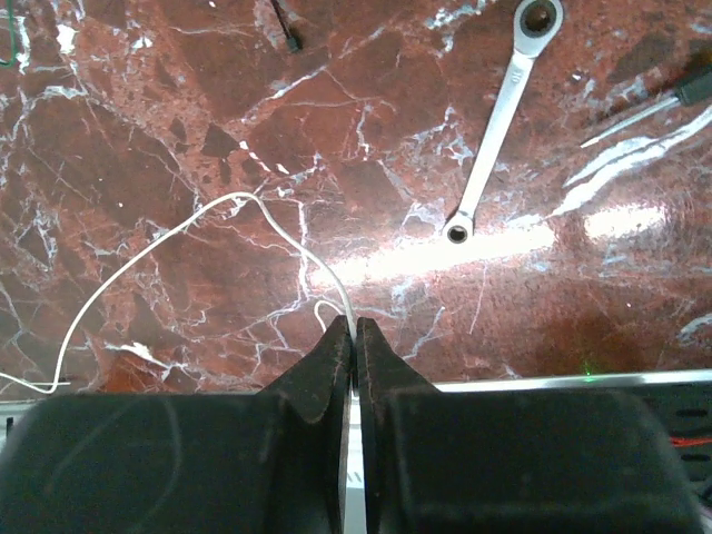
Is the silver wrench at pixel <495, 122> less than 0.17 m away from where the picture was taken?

no

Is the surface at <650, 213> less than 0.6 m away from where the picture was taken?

yes

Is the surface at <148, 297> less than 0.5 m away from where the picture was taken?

yes

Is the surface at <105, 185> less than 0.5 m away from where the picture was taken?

yes

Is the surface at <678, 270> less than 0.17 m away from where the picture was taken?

no

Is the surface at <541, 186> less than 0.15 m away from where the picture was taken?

no

